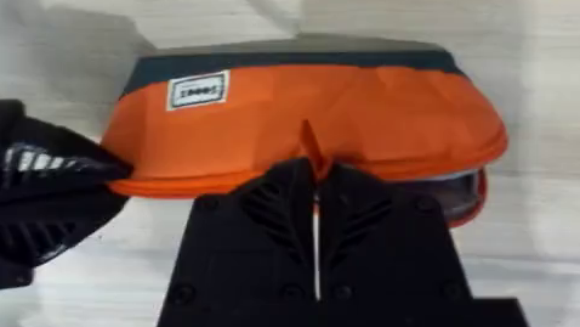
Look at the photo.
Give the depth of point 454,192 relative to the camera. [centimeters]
24.6
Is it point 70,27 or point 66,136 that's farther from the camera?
point 70,27
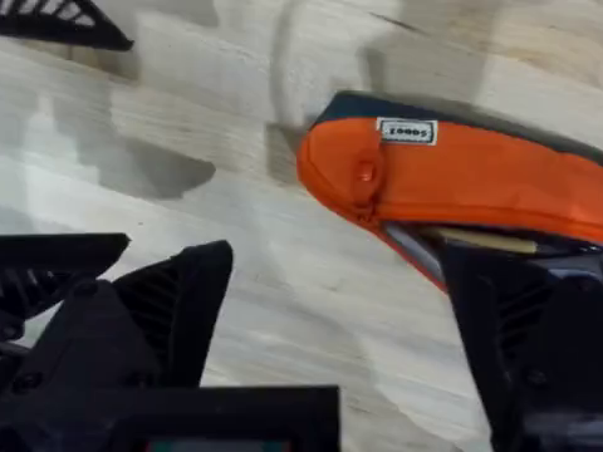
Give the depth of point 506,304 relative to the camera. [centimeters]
13.5
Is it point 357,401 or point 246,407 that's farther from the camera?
point 357,401
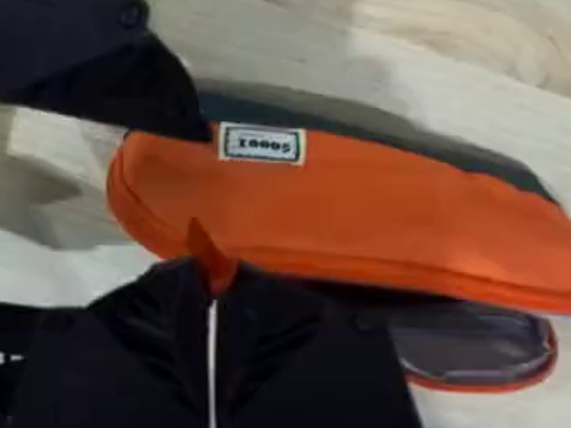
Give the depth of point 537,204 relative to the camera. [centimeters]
30.4
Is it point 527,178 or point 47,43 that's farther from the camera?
point 527,178
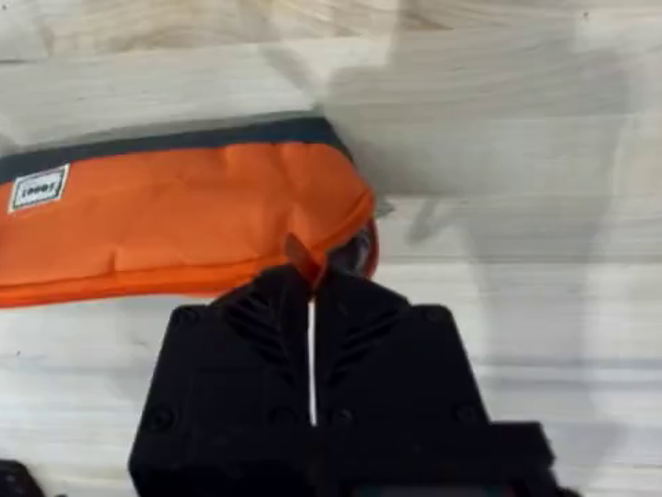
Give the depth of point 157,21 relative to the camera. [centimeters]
24.7
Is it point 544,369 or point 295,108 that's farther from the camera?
point 544,369
